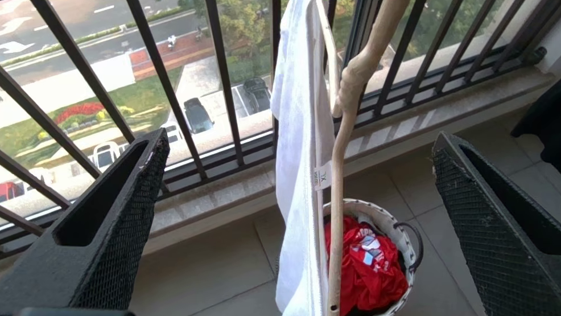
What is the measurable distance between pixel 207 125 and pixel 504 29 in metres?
0.969

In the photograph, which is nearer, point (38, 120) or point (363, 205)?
point (38, 120)

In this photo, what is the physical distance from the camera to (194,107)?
960 millimetres

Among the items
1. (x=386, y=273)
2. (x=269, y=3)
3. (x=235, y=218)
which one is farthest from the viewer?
(x=235, y=218)

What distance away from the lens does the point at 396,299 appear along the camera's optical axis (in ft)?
3.443

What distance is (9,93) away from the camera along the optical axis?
0.689 metres

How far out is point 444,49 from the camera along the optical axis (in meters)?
1.190

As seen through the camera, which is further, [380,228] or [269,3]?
[380,228]

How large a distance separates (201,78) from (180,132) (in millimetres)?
190

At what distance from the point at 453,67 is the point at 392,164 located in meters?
0.504

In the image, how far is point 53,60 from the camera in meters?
0.693

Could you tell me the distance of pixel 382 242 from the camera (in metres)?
1.138

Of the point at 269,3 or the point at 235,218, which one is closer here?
the point at 269,3

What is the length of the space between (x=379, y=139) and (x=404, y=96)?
17.3cm

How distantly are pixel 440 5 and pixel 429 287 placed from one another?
989 millimetres

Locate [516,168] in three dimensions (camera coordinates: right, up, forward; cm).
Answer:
(102.7, -4.5, 163.0)

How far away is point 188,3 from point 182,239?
915 mm

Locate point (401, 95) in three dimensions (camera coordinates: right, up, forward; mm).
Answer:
(426, 221, 1316)

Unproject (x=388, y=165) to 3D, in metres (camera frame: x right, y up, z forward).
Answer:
(0.465, -0.032, 1.604)

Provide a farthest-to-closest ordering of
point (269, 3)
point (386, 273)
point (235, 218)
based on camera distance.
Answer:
point (235, 218)
point (386, 273)
point (269, 3)

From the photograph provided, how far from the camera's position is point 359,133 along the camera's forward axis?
133.4 cm

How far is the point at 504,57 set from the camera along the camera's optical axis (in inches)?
53.72

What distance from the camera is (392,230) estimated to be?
1.158m
